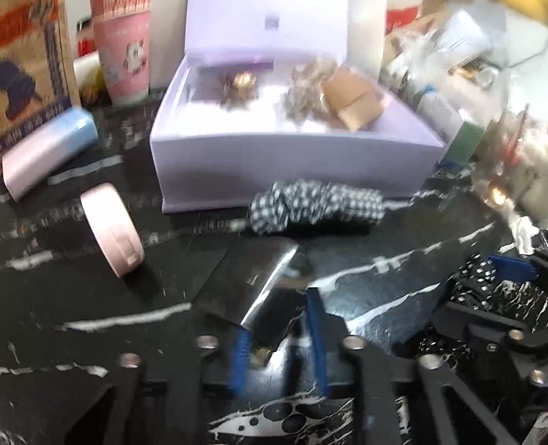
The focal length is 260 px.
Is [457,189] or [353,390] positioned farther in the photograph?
[457,189]

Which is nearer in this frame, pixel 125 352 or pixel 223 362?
pixel 223 362

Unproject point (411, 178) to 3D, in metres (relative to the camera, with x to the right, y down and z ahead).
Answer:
(0.119, -0.039, 0.197)

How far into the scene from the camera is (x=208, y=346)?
7.2cm

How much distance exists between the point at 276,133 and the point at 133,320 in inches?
5.38

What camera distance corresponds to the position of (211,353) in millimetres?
69

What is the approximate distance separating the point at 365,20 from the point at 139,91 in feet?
1.12

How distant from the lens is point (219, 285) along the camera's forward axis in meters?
0.11

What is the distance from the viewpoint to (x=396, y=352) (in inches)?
4.90

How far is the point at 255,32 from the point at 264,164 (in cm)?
24.0

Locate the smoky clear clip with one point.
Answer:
(275, 292)

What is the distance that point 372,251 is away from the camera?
0.17m

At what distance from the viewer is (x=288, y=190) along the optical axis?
154mm

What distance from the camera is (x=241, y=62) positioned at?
251mm

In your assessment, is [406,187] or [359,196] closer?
[359,196]

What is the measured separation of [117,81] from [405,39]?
389mm

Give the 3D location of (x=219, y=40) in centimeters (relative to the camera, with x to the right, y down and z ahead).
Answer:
(-7.2, -23.6, 26.5)

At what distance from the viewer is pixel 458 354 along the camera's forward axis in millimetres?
117
